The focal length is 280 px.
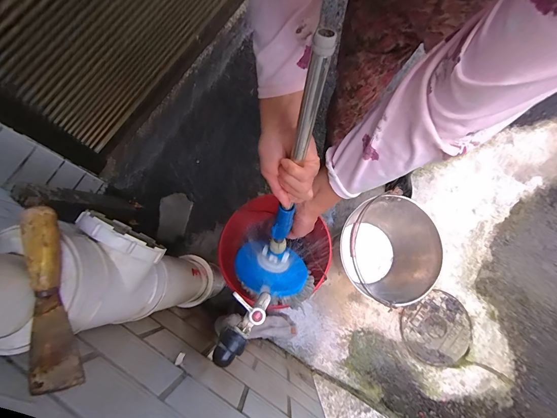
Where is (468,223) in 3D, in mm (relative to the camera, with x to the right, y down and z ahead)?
(819, 62, 1223)

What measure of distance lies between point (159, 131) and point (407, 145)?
113.9 centimetres

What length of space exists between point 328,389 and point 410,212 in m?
0.698

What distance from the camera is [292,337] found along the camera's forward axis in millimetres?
1070

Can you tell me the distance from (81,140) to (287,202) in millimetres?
1004

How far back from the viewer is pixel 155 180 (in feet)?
3.851

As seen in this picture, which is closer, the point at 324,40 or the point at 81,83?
the point at 324,40

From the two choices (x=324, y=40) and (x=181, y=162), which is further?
(x=181, y=162)

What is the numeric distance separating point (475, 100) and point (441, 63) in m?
0.048

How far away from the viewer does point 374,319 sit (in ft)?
3.675

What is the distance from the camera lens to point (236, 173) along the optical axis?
1.219 metres

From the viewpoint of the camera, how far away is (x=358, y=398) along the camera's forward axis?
1.033m

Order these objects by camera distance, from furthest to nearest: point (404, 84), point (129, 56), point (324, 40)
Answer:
point (129, 56)
point (404, 84)
point (324, 40)

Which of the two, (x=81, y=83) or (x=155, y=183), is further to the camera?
(x=155, y=183)

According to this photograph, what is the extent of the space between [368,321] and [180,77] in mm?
1309

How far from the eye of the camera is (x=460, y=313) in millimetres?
1147

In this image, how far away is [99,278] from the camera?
0.982 ft

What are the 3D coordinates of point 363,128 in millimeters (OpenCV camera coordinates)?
(113, -107, 374)

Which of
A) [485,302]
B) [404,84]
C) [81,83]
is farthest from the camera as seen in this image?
[485,302]

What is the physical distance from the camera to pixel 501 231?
1.248 m

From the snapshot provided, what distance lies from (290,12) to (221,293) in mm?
890

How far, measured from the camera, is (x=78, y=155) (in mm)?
1055

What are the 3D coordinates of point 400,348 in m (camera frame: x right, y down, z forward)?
(0.475, 0.543, 1.105)
